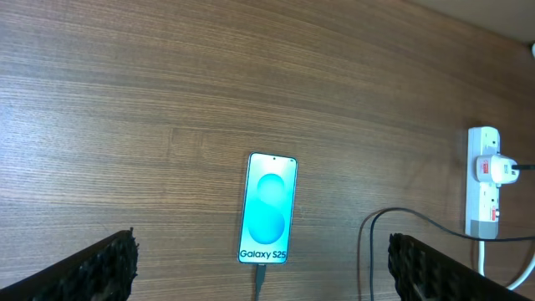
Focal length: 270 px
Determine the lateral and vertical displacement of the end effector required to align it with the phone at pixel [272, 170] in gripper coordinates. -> Aligning the claw with the phone at pixel [272, 170] in the gripper's own frame takes 0.2 inches right and 4.6 inches down.
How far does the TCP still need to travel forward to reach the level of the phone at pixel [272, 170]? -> Along the gripper's pointing direction, the phone at pixel [272, 170] lies ahead of the fingertips by 9.9 inches.
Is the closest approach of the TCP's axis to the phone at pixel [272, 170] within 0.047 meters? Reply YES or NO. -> NO
